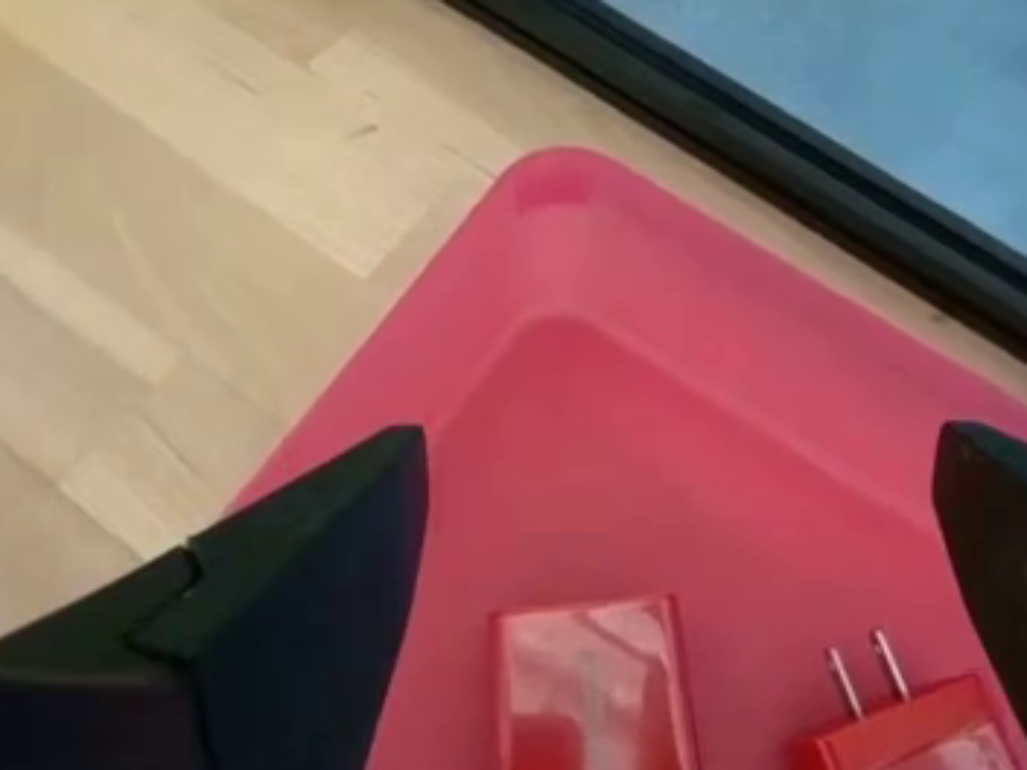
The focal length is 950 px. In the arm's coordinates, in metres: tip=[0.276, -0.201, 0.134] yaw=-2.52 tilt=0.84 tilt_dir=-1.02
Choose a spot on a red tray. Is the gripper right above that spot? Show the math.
Red tray: pixel (678, 409)
Spot straight below the gripper: (613, 631)
Error right in the image: about 0.021 m
Error up in the image: about 0.065 m
Image right, in the arm's axes = (cos(yaw), sin(yaw)) = (cos(-2.52), sin(-2.52)) = (-0.813, -0.582)
Image up, in the arm's axes = (-sin(yaw), cos(yaw)) = (0.582, -0.813)
Move = error right * image right + error up * image up = 0.021 * (-0.813, -0.582) + 0.065 * (0.582, -0.813) = (0.021, -0.065) m
Target = tip + move = (0.276, -0.201) + (0.021, -0.065) = (0.297, -0.266) m
Distance to move = sqrt(0.021^2 + (-0.065)^2) = 0.068 m
Lined up (within 0.02 m)? 0.068 >= 0.02, so no
